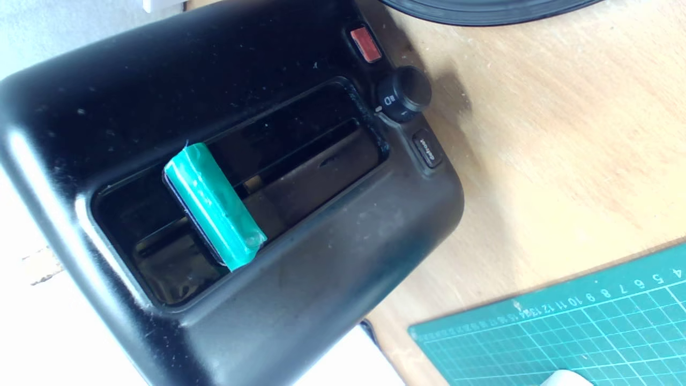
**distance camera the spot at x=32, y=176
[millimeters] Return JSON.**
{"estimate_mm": 128}

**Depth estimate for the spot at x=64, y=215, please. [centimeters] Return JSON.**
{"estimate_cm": 12.8}

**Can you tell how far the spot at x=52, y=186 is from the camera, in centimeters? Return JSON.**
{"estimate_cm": 12.8}

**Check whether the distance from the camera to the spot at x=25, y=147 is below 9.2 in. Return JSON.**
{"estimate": true}

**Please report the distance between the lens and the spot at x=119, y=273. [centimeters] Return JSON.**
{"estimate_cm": 13.1}

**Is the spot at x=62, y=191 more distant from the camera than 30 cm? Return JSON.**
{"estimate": false}

